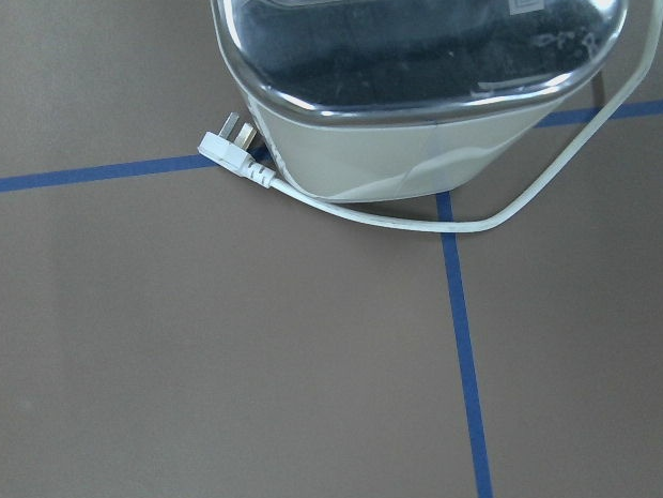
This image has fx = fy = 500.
Estimate how far from the lens the spot at 31,255 is. [mm] Roughly is fine. Answer in a sentence.
That's 354 mm.
For this image, determine the depth of the spot at 103,268. [mm] Roughly is fine. Tell me briefly.
352 mm or so.
depth of the spot at 33,301
[mm] Roughly is fine. Answer in a sentence.
That's 351 mm.
For this image, determine the depth of the spot at 473,474. [mm] Roughly is fine. Tell me briefly.
Depth: 336 mm.
How far into the scene is the spot at 162,348, counting from the camera, in mm? Roughly is fine. Tell me briefly.
Around 347 mm.
